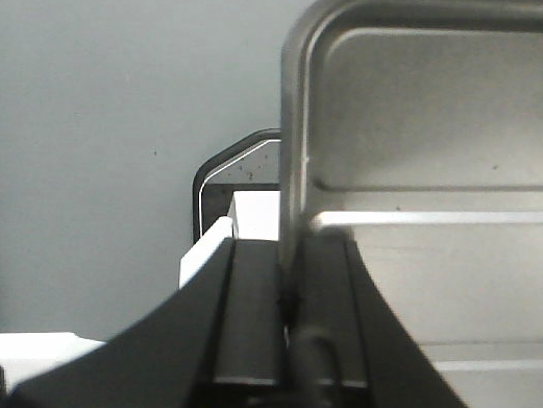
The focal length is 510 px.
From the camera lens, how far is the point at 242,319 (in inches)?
3.74

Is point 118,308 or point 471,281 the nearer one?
point 471,281

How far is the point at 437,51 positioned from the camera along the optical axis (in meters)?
0.121

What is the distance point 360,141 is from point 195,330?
6.8cm

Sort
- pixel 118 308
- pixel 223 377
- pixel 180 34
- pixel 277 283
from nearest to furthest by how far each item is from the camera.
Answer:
pixel 223 377, pixel 277 283, pixel 180 34, pixel 118 308

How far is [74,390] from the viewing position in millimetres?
67

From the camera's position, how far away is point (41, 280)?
3.669 ft

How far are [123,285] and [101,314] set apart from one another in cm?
10.1

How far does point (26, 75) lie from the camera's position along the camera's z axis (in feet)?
3.045

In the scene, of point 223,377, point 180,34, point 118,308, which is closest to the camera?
point 223,377

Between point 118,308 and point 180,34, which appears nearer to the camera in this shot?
point 180,34

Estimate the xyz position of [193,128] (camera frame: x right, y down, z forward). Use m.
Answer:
(-0.142, -0.136, 0.934)

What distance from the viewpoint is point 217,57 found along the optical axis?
0.907m

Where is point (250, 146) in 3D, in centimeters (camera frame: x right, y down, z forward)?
(-4.8, -13.2, 118.0)

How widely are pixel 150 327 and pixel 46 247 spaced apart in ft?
3.404

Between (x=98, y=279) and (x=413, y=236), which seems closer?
(x=413, y=236)

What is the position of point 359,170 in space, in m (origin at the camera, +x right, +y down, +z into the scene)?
(0.023, -0.009, 0.134)

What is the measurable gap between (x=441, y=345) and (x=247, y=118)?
96.6 centimetres

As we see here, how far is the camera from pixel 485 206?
0.142 m

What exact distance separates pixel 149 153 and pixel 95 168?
0.329 ft

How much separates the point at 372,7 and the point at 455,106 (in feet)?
0.111

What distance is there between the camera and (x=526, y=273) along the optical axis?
0.492 ft

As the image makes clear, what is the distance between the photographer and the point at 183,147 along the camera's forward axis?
944 millimetres
